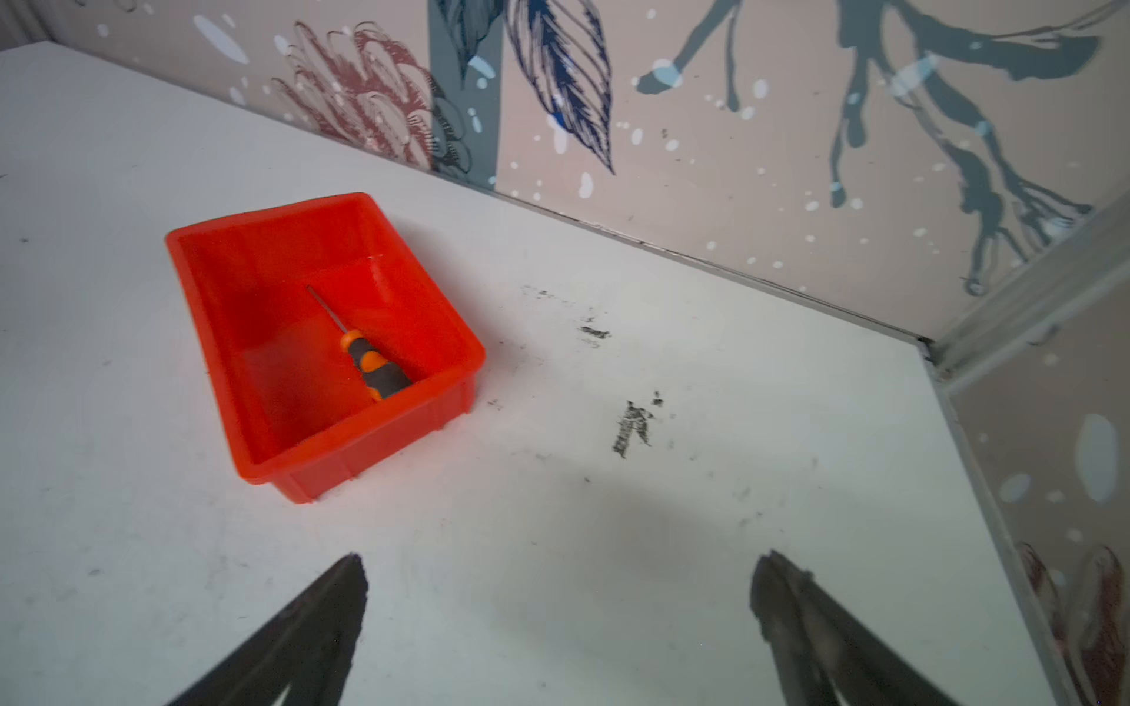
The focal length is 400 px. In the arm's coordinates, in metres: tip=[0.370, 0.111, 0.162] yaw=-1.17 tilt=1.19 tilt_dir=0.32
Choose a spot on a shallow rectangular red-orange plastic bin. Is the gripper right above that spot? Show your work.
Shallow rectangular red-orange plastic bin: at (280, 366)
Going straight down, the gripper lands at: (501, 651)
Error right in the picture: about -0.169 m
Error up in the picture: about 0.151 m
Picture right, in the arm's axes = (cos(yaw), sin(yaw)) = (cos(-1.17), sin(-1.17)) = (0.390, -0.921)
Picture up, in the arm's axes = (-sin(yaw), cos(yaw)) = (0.921, 0.390)
Move = error right * picture right + error up * picture up = -0.169 * (0.390, -0.921) + 0.151 * (0.921, 0.390) = (0.073, 0.215) m
Target = tip + move = (0.370, 0.111) + (0.073, 0.215) = (0.443, 0.326) m
Distance to move = sqrt(0.073^2 + 0.215^2) = 0.227 m
Lined up (within 0.02 m)? 0.227 >= 0.02, so no
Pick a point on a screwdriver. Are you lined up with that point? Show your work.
Screwdriver: at (382, 376)
Going straight down, the gripper lands at: (501, 651)
Error right in the picture: about -0.093 m
Error up in the picture: about 0.133 m
Picture right, in the arm's axes = (cos(yaw), sin(yaw)) = (cos(-1.17), sin(-1.17)) = (0.390, -0.921)
Picture up, in the arm's axes = (-sin(yaw), cos(yaw)) = (0.921, 0.390)
Move = error right * picture right + error up * picture up = -0.093 * (0.390, -0.921) + 0.133 * (0.921, 0.390) = (0.086, 0.138) m
Target = tip + move = (0.370, 0.111) + (0.086, 0.138) = (0.456, 0.249) m
Distance to move = sqrt(0.086^2 + 0.138^2) = 0.163 m
Lined up (within 0.02 m)? 0.163 >= 0.02, so no
